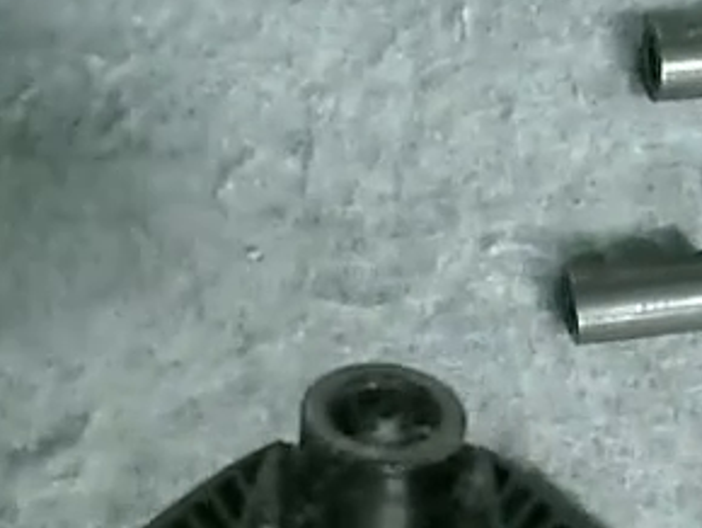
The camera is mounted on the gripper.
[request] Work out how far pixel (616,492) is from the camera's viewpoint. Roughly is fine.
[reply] Around 9 inches
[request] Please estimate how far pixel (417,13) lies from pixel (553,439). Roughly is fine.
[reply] Around 4 inches
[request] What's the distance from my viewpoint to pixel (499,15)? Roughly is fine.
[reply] Around 10 inches
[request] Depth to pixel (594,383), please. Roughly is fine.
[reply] Around 9 inches
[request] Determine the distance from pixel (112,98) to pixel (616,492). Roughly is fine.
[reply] Around 6 inches
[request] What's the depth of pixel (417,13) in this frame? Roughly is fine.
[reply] Around 10 inches
